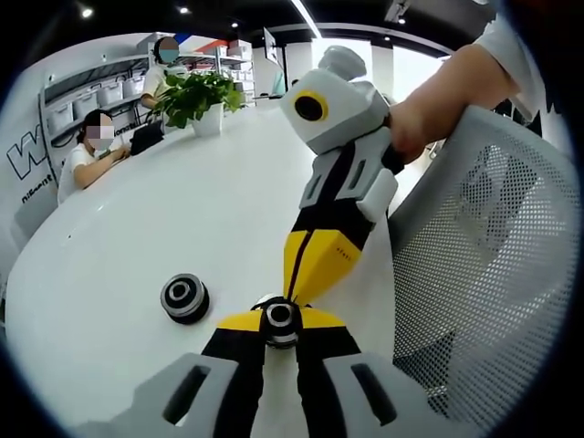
Q: The spot at (245, 148) is how far from the camera? Tell me briefly.
A: About 18.5 in.
Q: In this picture, how far from the camera is the small metal wheel at (281, 319)? Tell me briefly. If it isn't there, say "NOT_FOUND".
A: The camera is 4.9 in from the small metal wheel at (281, 319).
